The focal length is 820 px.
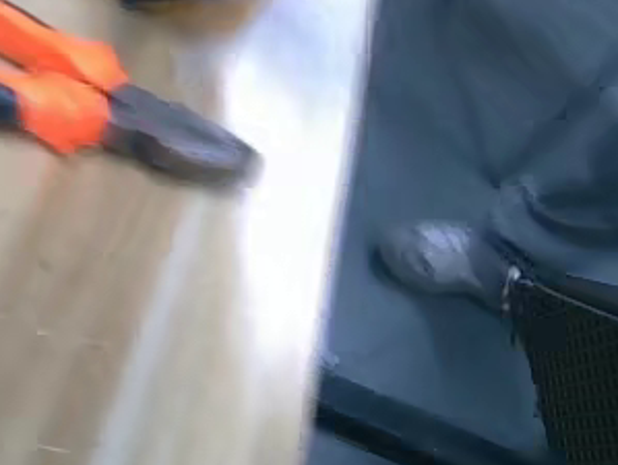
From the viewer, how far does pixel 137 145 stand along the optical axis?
282 mm

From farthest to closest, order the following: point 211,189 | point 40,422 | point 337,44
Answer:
point 337,44
point 211,189
point 40,422

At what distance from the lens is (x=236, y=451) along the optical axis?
0.245m

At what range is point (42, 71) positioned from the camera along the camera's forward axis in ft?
0.897

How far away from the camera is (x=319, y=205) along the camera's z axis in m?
0.325

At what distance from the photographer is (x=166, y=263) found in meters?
0.271

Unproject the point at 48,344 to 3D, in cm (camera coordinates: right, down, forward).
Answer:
(-7.6, 3.3, 23.3)

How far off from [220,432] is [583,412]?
169 millimetres

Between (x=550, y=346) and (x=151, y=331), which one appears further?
(x=151, y=331)

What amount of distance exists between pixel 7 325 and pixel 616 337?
188 mm

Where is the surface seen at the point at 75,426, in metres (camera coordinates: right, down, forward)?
(-0.065, 0.055, 0.223)

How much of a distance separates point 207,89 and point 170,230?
8.0cm

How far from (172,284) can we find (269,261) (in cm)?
4.2

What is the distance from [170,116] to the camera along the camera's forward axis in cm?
28.7

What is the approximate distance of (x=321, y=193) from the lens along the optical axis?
12.99 inches

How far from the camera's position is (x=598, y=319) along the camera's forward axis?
0.087 m

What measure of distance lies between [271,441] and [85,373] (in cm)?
6.1

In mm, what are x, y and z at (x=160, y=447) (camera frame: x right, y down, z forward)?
(-43, 62, 233)

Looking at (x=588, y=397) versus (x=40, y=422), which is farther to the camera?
(x=40, y=422)

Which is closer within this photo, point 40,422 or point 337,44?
point 40,422

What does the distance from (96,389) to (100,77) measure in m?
0.111

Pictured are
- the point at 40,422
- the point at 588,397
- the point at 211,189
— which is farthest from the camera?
the point at 211,189

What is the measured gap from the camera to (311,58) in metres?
0.384
